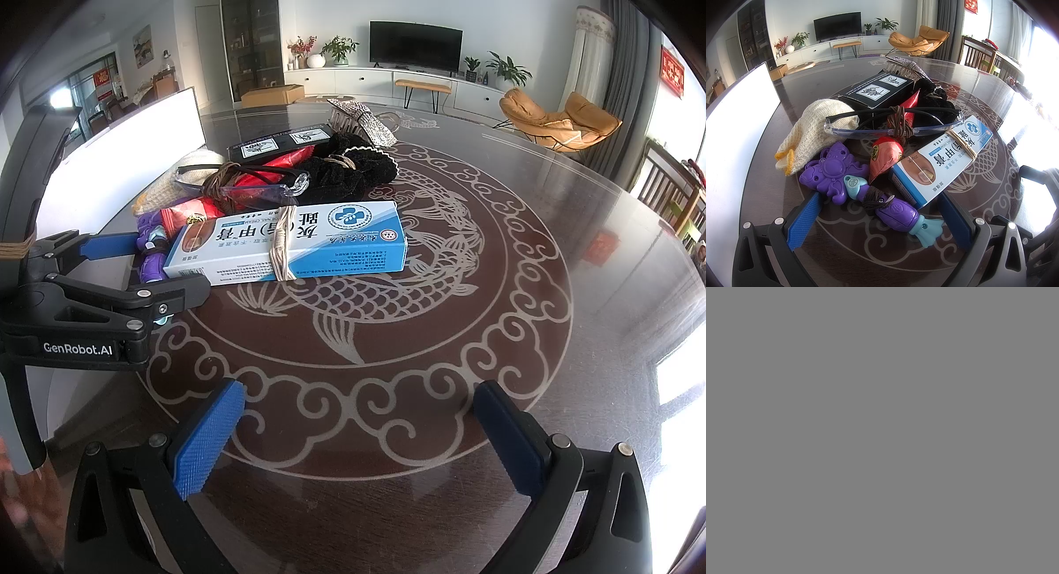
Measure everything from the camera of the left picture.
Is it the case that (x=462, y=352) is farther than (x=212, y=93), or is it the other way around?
(x=212, y=93)

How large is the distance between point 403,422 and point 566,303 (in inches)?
5.52

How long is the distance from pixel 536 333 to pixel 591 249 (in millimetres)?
140

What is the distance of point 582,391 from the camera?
11.3 centimetres

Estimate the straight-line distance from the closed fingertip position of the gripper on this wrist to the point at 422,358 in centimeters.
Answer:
3.1

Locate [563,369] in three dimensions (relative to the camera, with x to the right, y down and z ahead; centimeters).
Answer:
(11.8, 3.9, 12.3)

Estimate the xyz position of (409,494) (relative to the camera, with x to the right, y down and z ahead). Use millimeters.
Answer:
(21, 79, 92)

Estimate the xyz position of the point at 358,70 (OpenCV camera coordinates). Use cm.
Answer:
(-1.6, -228.2, 196.2)

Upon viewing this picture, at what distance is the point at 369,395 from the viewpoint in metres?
0.120

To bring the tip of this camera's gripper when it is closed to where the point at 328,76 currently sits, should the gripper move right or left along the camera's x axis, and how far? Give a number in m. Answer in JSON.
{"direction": "left", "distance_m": 0.322}

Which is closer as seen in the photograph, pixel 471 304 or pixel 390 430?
pixel 390 430

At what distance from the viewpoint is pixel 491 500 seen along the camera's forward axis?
0.284 ft

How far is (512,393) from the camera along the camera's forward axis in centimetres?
11.8

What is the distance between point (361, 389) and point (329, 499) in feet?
0.173

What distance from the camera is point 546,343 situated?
0.438 ft

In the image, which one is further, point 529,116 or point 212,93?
point 212,93

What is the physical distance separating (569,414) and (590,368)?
0.123 ft

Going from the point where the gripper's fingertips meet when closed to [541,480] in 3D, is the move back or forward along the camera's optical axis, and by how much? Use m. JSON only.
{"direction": "back", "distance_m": 0.077}

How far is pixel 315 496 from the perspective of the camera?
91 mm

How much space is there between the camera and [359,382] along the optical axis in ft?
0.403

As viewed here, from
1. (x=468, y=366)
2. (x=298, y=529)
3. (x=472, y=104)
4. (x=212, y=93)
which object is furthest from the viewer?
(x=212, y=93)

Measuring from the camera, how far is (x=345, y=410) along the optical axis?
115mm

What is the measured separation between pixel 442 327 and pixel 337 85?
118.93 inches

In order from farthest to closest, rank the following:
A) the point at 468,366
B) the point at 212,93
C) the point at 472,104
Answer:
the point at 212,93 > the point at 472,104 > the point at 468,366

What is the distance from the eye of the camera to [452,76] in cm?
181.6

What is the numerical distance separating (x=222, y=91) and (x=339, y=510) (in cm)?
434.6

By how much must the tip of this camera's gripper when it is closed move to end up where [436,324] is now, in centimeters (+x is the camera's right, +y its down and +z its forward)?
(4.0, -2.5, 1.3)
